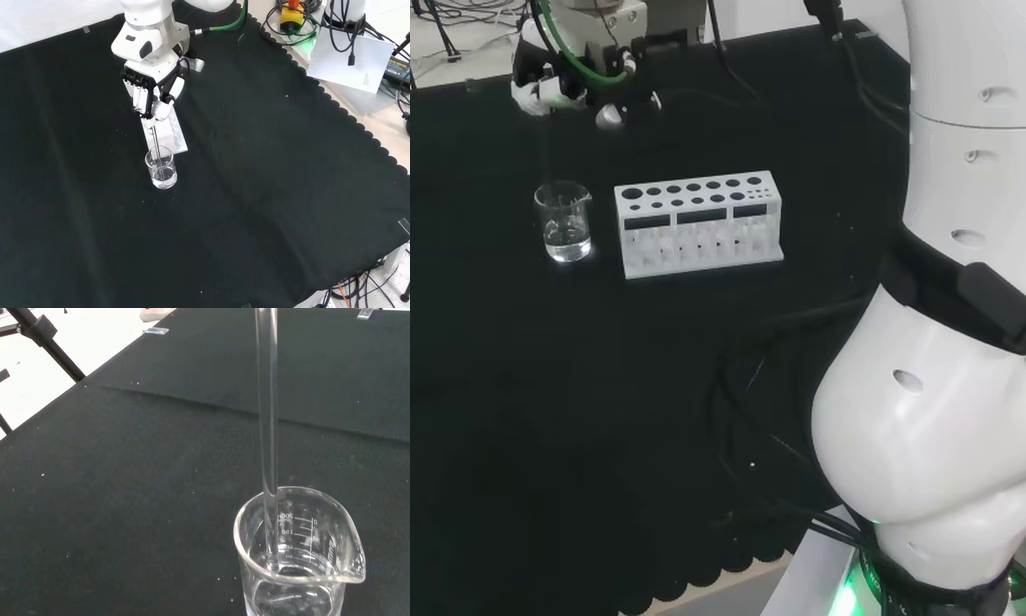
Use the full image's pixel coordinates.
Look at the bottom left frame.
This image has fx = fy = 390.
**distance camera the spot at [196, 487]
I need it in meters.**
0.39 m.

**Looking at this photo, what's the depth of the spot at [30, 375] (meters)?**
2.28 m.

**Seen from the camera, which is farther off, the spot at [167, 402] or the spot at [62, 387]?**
The spot at [62, 387].

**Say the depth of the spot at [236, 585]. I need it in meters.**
0.31 m.

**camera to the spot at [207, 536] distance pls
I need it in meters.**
0.35 m.

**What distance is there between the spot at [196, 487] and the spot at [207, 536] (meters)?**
0.06 m.

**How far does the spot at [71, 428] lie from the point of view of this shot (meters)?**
0.50 m.

